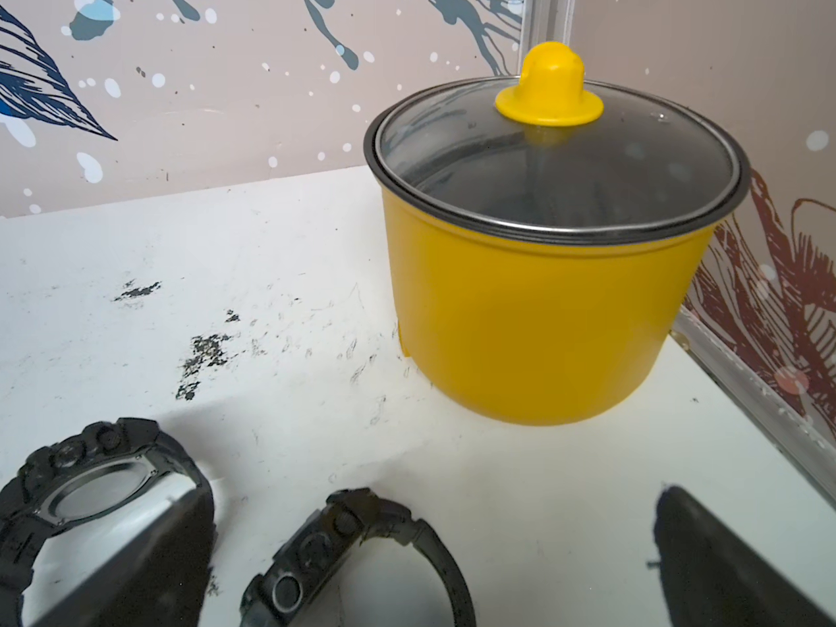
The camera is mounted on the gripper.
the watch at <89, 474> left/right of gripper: left
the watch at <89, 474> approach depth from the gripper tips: 55 mm
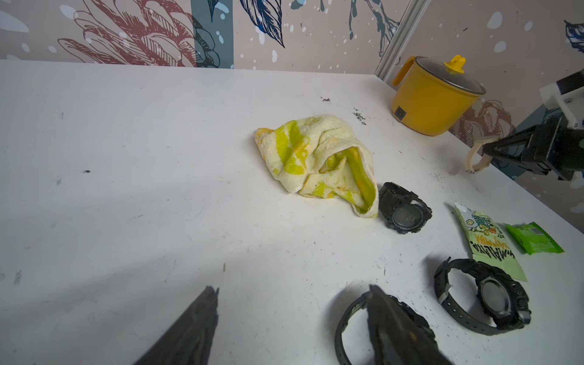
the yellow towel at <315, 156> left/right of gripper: right
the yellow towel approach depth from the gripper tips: 214 mm
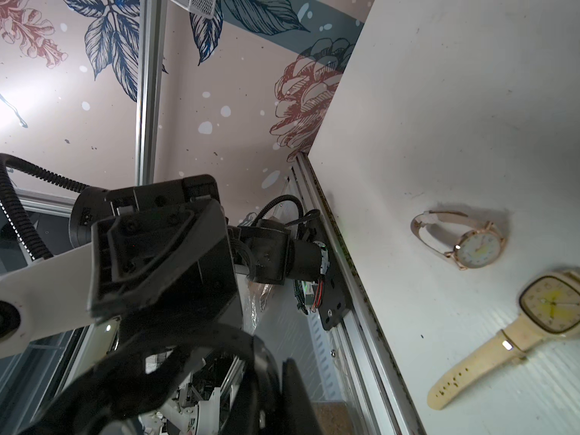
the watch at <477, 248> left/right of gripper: right
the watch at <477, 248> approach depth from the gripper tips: 108 mm
